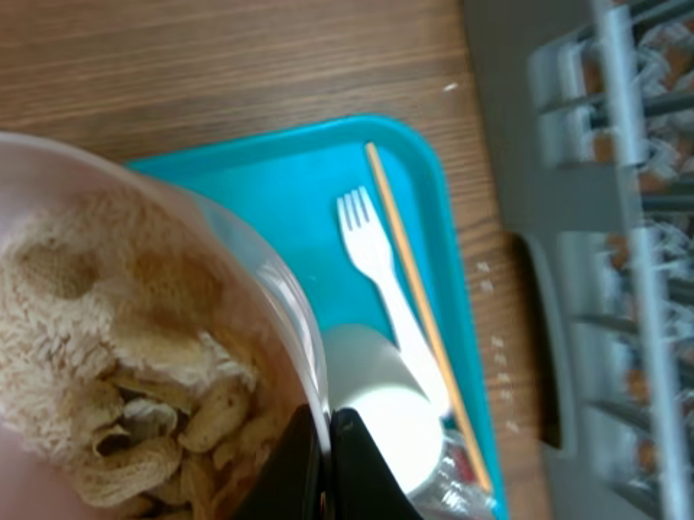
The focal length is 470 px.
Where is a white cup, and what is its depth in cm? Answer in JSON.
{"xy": [375, 387], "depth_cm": 21.5}
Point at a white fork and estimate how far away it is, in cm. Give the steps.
Position in the image: (365, 239)
Endpoints: (346, 194), (441, 416)
Span in the image = √((441 - 346)² + (416 - 194)²) = 241 px
True span ≈ 15.5 cm
Distance = focal length × true span / span in the image = 470 × 15.5 / 241 = 30.2 cm
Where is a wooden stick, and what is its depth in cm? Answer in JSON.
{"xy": [401, 237], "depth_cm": 28.9}
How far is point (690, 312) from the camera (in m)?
0.316
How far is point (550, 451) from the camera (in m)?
0.320
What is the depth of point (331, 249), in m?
0.287
